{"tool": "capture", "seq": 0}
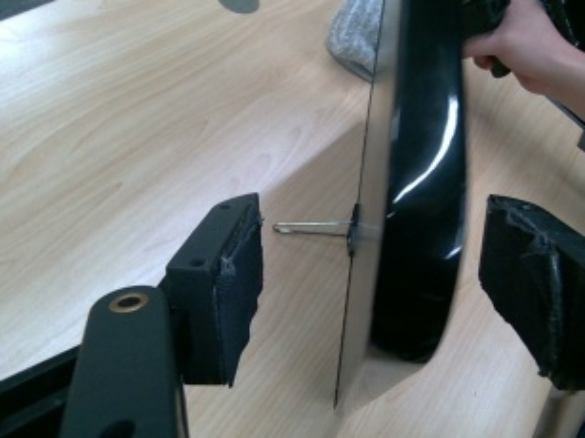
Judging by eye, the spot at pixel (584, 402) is 0.368 m from the camera.
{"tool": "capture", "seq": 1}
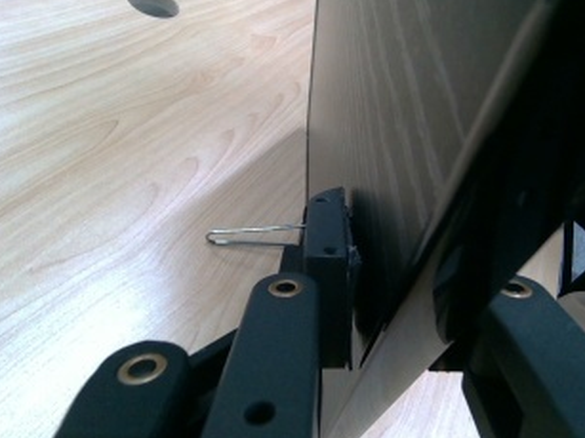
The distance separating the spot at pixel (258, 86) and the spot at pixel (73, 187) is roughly 0.204 m.
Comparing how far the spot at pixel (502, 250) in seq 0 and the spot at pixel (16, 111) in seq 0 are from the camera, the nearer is the spot at pixel (502, 250) in seq 0.
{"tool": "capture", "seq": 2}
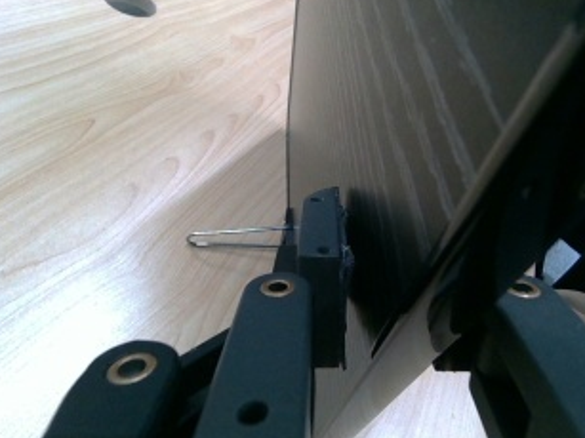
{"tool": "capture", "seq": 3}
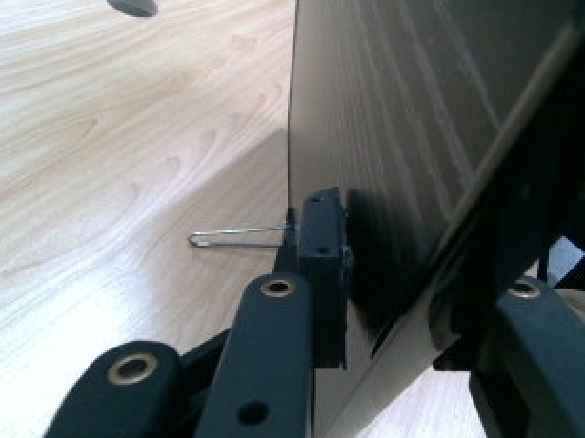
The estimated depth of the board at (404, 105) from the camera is 0.072 m.
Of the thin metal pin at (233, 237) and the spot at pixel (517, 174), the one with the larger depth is the thin metal pin at (233, 237).
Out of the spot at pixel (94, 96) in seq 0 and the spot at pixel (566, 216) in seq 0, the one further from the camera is the spot at pixel (566, 216) in seq 0.
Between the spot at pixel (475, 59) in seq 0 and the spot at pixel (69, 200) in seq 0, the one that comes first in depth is the spot at pixel (69, 200) in seq 0.
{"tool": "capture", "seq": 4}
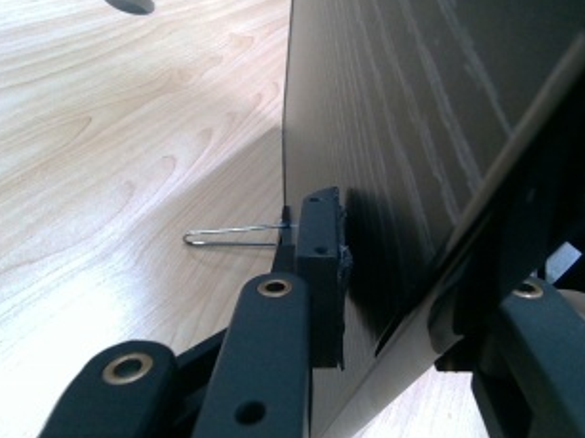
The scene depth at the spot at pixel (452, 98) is 0.057 m.
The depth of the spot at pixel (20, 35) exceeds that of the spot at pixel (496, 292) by 0.289 m.
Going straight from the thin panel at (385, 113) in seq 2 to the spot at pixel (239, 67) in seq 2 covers 0.386 m.
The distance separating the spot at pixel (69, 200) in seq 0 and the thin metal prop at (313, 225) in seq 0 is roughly 0.198 m.
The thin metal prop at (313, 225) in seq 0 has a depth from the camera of 0.379 m.
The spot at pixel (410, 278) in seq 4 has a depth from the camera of 0.067 m.
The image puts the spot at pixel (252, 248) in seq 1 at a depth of 0.310 m.
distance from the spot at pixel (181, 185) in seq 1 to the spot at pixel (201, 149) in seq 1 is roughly 0.042 m
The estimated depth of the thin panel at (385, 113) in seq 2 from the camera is 0.082 m.
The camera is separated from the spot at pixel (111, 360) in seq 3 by 0.063 m.
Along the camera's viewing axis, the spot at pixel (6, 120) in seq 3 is 0.300 m out.
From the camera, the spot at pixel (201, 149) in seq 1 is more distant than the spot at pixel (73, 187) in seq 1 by 0.057 m.
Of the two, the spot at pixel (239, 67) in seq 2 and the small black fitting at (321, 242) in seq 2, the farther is the spot at pixel (239, 67) in seq 2.
